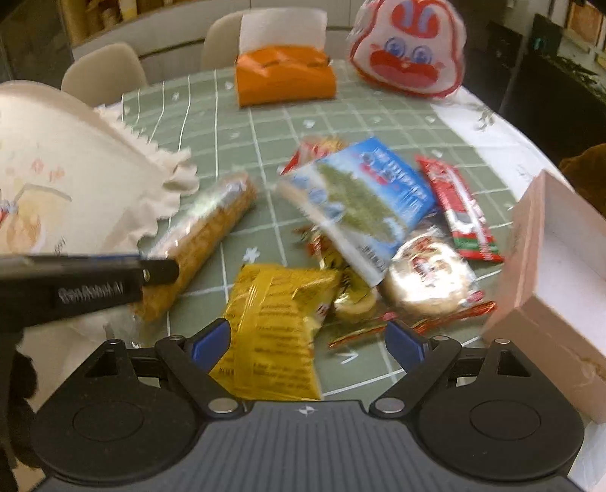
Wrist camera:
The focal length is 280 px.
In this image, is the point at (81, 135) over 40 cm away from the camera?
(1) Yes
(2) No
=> (2)
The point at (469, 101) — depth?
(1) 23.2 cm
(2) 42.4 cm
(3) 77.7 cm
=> (2)
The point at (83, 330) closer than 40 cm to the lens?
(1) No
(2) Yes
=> (2)
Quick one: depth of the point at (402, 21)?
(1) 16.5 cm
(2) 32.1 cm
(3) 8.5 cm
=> (2)
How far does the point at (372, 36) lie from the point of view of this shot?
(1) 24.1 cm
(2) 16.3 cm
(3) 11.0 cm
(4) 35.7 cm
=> (4)
